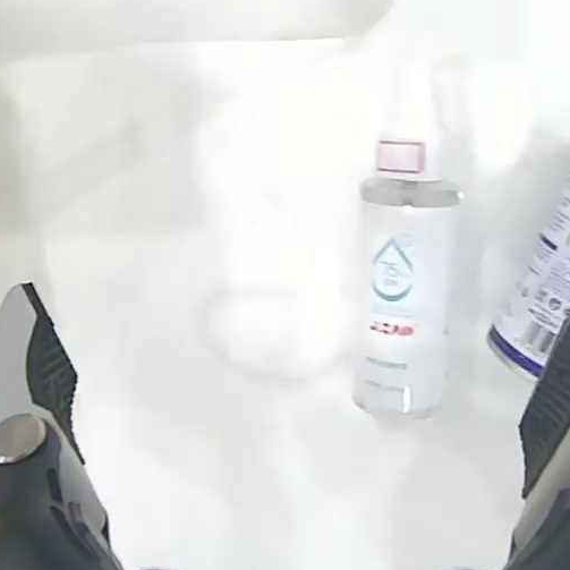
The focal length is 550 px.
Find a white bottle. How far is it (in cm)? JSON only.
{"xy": [409, 203], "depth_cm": 20.0}
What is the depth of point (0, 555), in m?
0.066
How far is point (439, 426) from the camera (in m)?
0.259
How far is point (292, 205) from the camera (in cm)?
25.9
